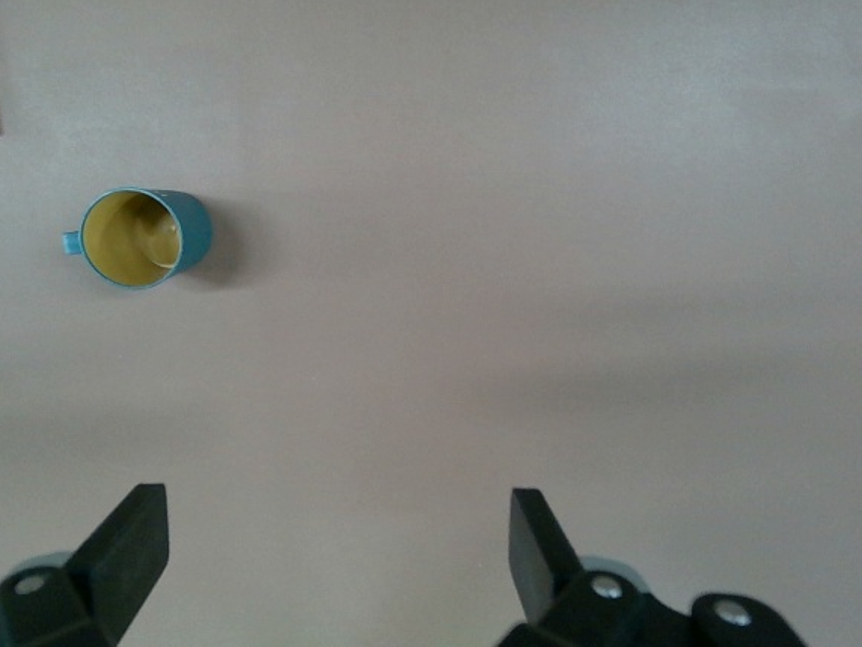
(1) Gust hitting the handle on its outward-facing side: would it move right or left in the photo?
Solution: right
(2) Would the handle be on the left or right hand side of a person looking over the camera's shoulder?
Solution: left
